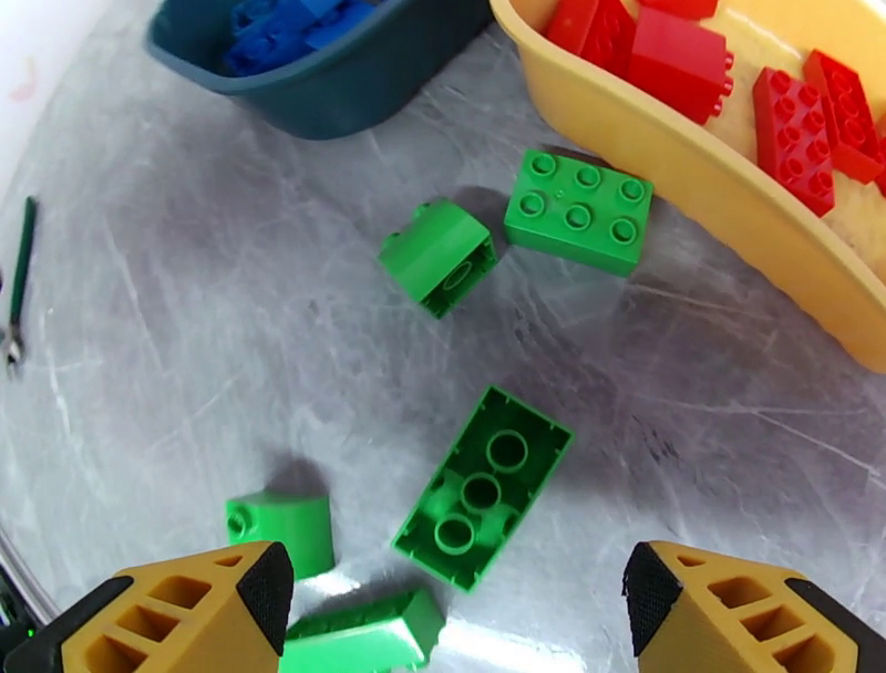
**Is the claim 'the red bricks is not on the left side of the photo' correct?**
yes

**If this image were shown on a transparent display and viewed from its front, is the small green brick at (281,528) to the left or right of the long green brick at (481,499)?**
left

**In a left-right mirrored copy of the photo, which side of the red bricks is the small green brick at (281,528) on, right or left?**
right

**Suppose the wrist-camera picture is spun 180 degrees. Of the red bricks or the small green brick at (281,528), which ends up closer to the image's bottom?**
the red bricks

